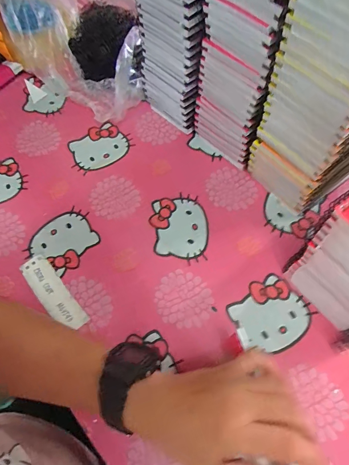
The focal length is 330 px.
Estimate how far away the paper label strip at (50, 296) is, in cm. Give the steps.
Edge pixels: (29, 259), (79, 328)
Actual size ~ 9.9 cm
Size in pixels = sqrt((79 - 29)**2 + (328 - 259)**2) = 85 px
Distance from the camera = focal length * actual size / size in pixels = 330 * 9.9 / 85 = 38.4 cm
